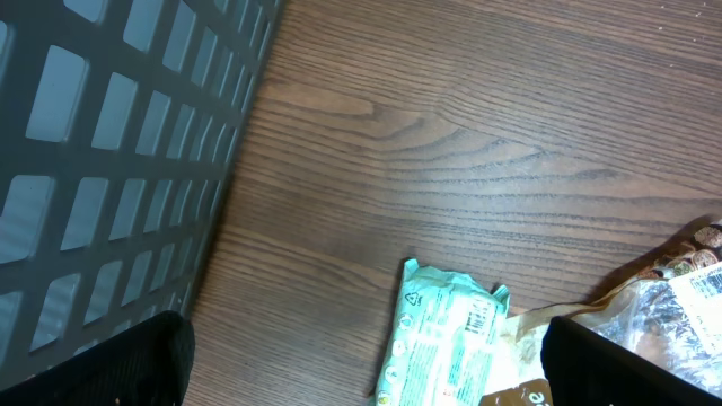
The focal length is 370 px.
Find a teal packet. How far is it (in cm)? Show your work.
Location: (449, 316)
Endpoints: (392, 331), (492, 356)
Apparent size = √((492 - 392)² + (356 - 331)²) = 103 px
Real size ≈ 7.2 cm
Distance = focal length · real size / apparent size = 370 · 7.2 / 103 = 25.9 cm
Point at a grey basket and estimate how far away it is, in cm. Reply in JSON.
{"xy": [131, 74], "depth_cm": 13.0}
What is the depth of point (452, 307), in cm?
25.7
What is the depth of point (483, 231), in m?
0.277
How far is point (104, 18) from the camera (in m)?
0.111
